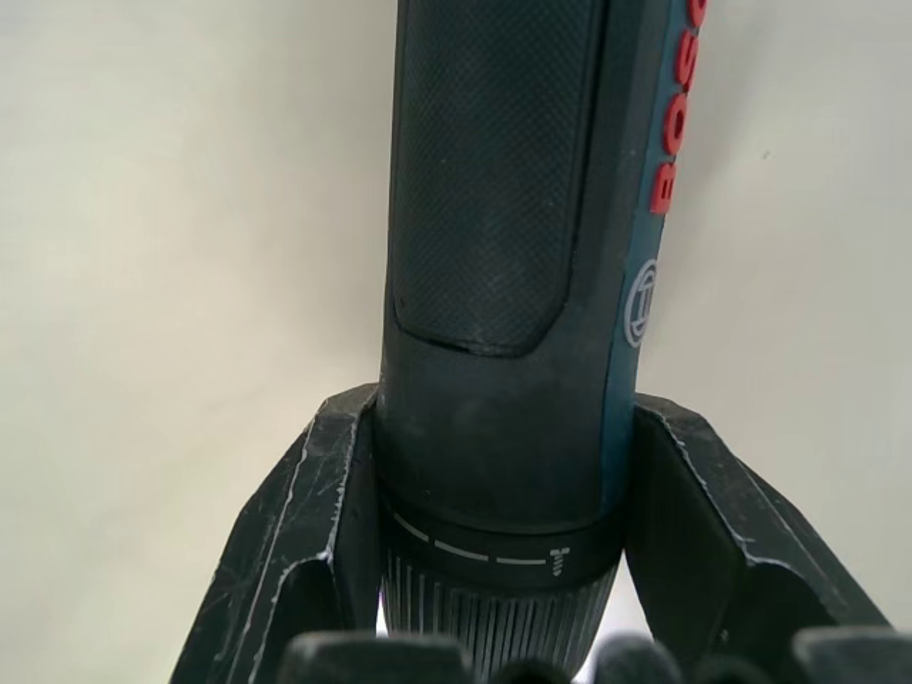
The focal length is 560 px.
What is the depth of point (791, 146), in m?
0.092
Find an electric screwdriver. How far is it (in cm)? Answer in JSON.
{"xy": [539, 110], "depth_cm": 5.9}
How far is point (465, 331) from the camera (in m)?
0.066
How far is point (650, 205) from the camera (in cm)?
6.4
